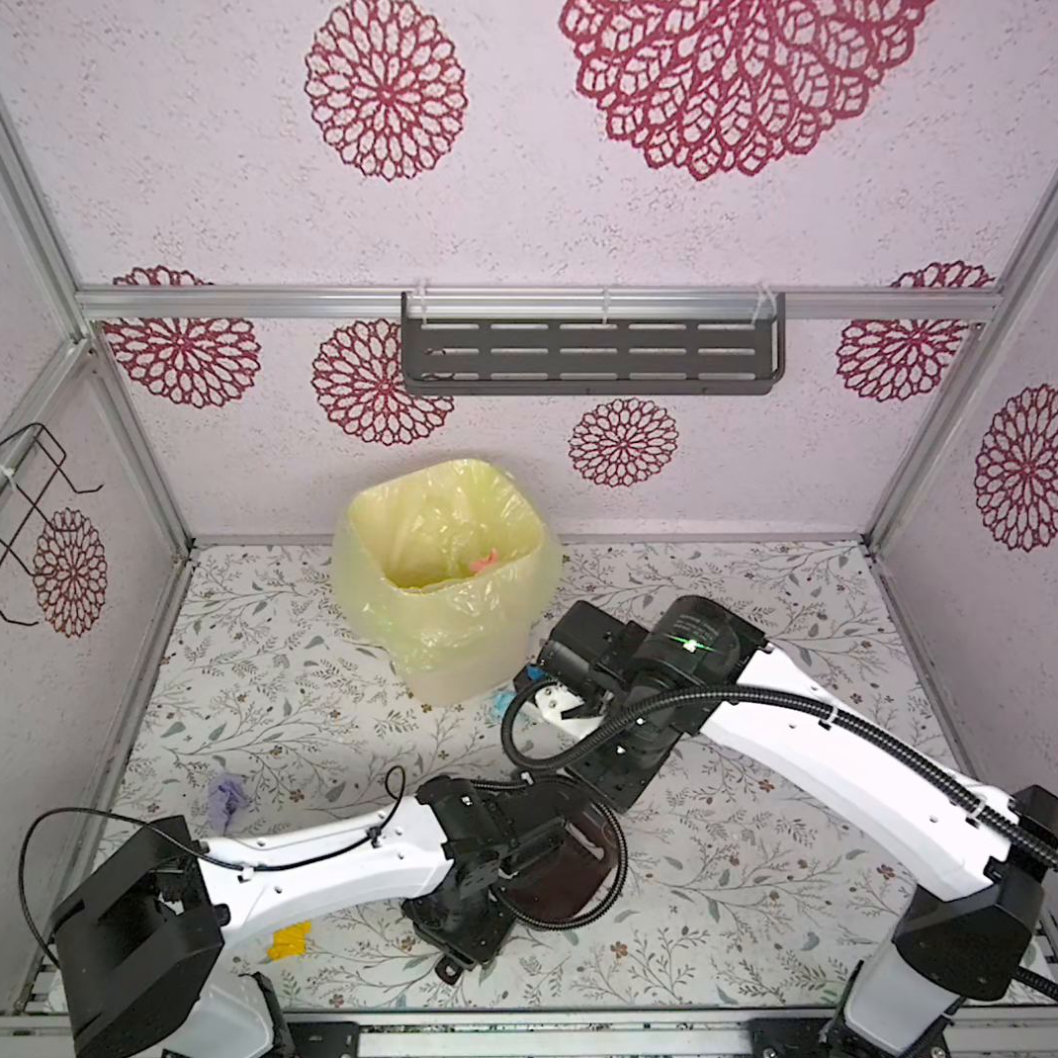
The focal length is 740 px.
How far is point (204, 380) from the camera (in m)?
1.04
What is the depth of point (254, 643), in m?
1.10
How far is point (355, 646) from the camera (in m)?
1.10
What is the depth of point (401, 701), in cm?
104.2
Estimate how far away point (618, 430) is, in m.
1.13
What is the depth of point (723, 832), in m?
0.92
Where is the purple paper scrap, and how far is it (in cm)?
(227, 797), 92.9 cm
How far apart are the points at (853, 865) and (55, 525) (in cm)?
108.5
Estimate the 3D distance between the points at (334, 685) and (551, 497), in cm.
47.3
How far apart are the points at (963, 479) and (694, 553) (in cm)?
39.6
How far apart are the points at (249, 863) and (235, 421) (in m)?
0.80
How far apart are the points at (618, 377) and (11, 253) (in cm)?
74.0
